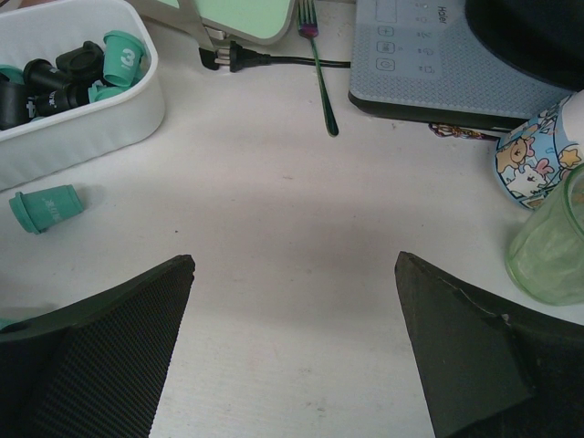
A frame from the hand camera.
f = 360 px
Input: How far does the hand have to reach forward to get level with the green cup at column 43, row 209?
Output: 4.0 inches
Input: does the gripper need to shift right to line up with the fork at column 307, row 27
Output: Yes
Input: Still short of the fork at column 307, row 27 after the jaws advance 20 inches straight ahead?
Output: No
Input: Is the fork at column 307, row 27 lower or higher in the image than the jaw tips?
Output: Higher
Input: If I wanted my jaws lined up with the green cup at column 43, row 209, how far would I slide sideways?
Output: 7.5 inches to the left
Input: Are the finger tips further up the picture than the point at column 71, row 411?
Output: Yes
